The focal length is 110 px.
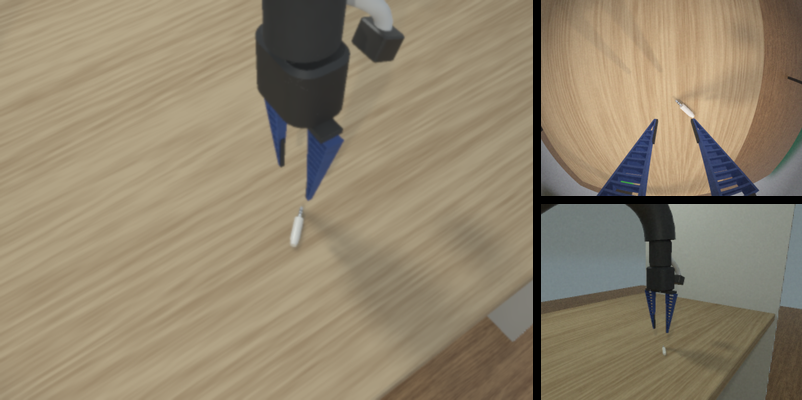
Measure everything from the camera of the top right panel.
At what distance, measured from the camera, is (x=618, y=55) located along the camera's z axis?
0.479ft

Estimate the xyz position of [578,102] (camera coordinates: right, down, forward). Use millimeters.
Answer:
(-198, 10, 172)

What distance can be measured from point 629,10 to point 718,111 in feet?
0.752

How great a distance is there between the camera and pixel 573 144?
223 millimetres

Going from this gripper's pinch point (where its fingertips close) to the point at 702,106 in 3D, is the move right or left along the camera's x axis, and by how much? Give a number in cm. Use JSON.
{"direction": "right", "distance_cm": 5.0}

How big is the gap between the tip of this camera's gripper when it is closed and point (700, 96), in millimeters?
69

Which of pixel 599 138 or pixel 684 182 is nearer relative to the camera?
pixel 599 138

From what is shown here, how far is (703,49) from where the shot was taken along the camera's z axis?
148 millimetres

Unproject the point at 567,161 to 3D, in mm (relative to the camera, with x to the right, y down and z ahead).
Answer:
(-486, 297, 276)

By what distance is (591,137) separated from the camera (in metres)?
0.207

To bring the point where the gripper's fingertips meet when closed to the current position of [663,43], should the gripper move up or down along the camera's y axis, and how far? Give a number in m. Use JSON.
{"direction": "up", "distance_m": 0.107}

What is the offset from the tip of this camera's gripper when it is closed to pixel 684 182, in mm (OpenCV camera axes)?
(41, 258, 158)

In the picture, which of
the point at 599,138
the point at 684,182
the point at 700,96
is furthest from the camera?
the point at 684,182

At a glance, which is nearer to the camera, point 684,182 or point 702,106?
point 702,106

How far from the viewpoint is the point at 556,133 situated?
0.692ft

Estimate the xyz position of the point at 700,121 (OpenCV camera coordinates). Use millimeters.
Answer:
(53, 44, 194)

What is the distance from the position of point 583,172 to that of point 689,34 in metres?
0.637

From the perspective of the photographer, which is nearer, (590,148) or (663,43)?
(663,43)

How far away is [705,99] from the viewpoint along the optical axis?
0.177m

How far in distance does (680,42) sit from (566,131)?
0.378 meters

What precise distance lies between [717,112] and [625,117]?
6.67 inches

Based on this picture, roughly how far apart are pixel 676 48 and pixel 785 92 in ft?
7.111

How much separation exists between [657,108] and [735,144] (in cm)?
21.7

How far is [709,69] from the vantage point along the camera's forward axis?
0.523 ft

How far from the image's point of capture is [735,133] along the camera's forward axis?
0.695 ft

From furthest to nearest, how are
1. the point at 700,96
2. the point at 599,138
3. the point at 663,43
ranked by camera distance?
the point at 599,138
the point at 700,96
the point at 663,43

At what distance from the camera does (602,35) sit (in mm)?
131
